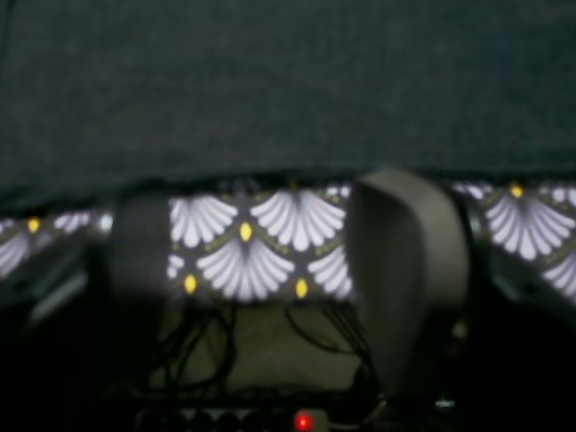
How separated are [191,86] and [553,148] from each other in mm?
128

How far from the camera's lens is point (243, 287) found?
0.168 meters

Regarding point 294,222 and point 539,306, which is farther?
point 294,222

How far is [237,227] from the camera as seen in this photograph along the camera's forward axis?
17.2 centimetres

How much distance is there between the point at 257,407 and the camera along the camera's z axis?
2.485 feet

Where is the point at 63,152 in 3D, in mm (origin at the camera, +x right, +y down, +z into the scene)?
(-82, -23, 180)

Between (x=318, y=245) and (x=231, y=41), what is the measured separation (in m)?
0.084

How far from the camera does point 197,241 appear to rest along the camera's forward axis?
0.563 ft

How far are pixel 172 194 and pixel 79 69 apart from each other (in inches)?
2.45

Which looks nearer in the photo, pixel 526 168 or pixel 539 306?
pixel 539 306

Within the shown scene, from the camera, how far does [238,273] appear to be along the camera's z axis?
169 mm

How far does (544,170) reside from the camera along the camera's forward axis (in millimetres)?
170

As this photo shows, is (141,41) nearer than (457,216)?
No

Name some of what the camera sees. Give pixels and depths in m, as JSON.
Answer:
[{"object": "power strip", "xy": [237, 424], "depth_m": 0.742}]

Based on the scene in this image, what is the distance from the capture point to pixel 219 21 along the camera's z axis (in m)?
0.193

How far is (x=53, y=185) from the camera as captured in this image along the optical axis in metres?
0.177

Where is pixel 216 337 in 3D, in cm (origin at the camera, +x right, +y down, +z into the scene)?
(-12.5, 21.2, 85.8)

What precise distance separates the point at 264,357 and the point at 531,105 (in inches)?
29.15
